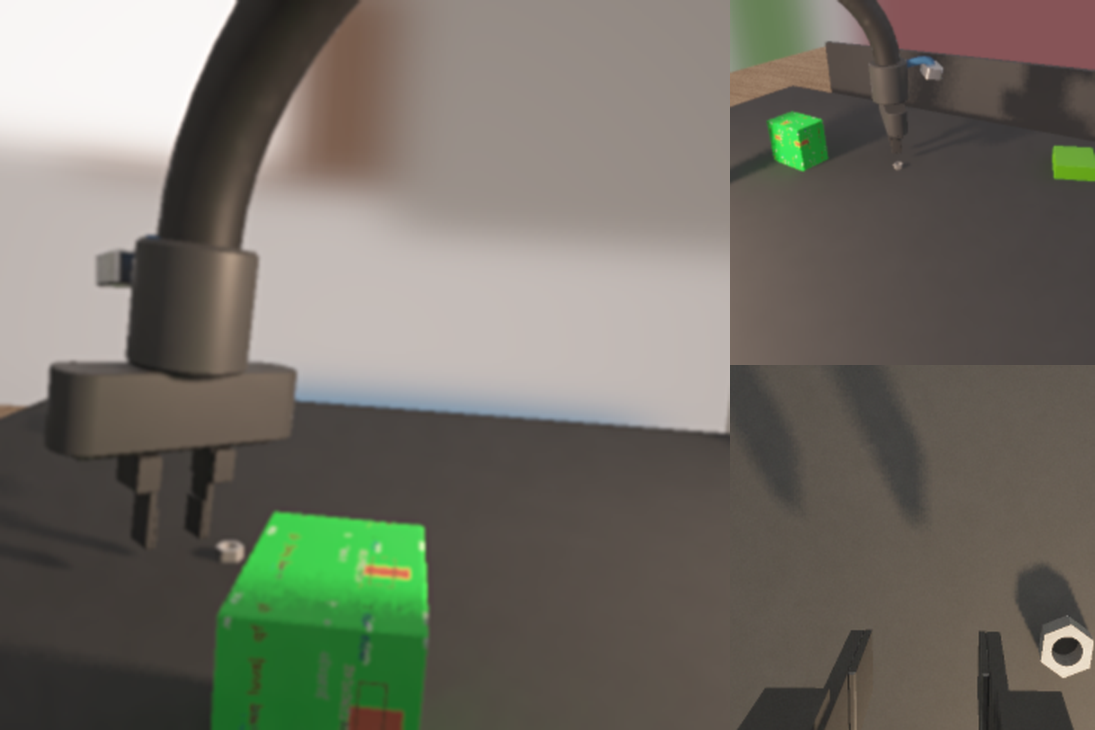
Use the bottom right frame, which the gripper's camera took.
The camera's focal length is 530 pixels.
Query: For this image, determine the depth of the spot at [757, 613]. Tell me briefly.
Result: Maybe 7.7 inches.
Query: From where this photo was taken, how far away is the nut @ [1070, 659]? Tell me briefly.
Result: Looks like 7.1 inches.
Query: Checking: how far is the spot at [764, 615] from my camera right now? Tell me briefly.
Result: I'd estimate 7.7 inches.
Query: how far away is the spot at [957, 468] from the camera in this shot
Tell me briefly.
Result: Roughly 6.8 inches.
